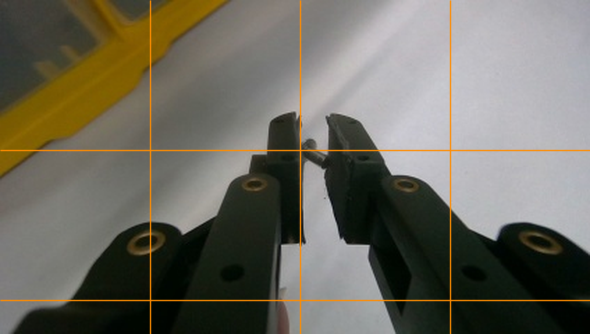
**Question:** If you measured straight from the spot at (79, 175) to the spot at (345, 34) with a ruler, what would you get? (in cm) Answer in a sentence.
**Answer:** Between the spot at (79, 175) and the spot at (345, 34), the distance is 18.9 cm.

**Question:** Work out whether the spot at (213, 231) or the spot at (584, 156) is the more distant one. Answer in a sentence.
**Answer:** Of the spot at (213, 231) and the spot at (584, 156), the camera is farther from the spot at (584, 156).

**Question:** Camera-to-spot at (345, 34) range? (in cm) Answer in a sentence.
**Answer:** From the lens, the spot at (345, 34) is about 21.0 cm away.

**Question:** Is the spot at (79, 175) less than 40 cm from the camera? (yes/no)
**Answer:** yes

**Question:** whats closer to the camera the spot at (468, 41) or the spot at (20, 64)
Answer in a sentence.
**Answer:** From the camera's viewpoint, the closer of the spot at (468, 41) and the spot at (20, 64) is the spot at (20, 64).

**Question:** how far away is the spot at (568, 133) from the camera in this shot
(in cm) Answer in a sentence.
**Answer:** Relative to the camera, the spot at (568, 133) sits at a depth of 19.8 cm.

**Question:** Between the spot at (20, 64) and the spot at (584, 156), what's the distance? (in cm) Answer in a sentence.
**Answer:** The segment joining the spot at (20, 64) and the spot at (584, 156) has a length of 32.4 cm.

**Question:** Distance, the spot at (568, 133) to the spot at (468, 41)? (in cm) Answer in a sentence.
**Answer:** From the spot at (568, 133) to the spot at (468, 41) it is 9.1 cm.

